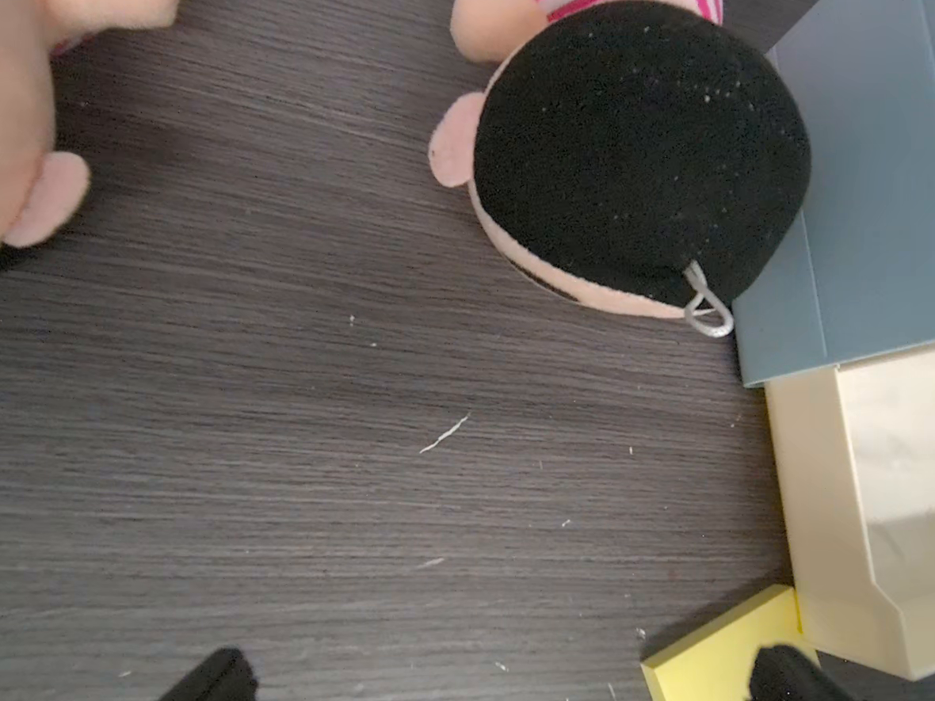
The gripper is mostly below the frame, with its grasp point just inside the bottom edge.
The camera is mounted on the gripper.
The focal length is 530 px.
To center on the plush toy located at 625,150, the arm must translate right.
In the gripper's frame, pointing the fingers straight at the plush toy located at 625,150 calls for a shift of 38mm right and 74mm up.
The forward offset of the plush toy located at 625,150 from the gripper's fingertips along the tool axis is 99mm.
